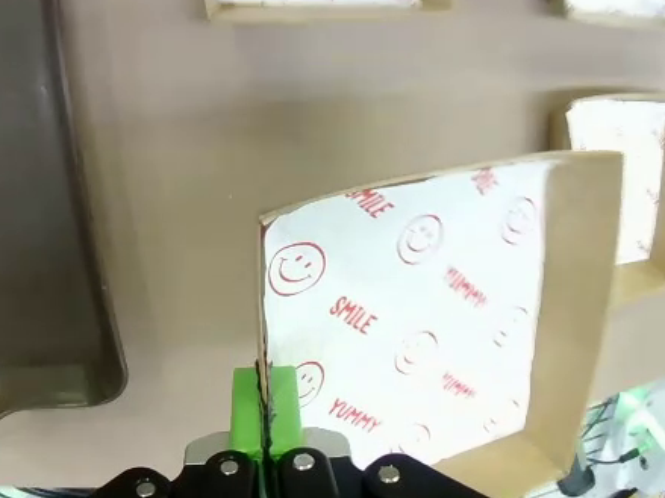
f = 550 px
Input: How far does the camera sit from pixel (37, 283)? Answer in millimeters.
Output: 305 millimeters.
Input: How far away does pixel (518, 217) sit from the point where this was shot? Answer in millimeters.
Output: 180 millimeters.
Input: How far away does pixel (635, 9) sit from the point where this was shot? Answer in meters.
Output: 0.315 meters.
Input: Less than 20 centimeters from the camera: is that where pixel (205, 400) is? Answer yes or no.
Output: No.
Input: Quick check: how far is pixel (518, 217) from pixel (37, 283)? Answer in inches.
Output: 10.9 inches.
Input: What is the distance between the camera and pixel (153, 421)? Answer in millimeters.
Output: 363 millimeters.
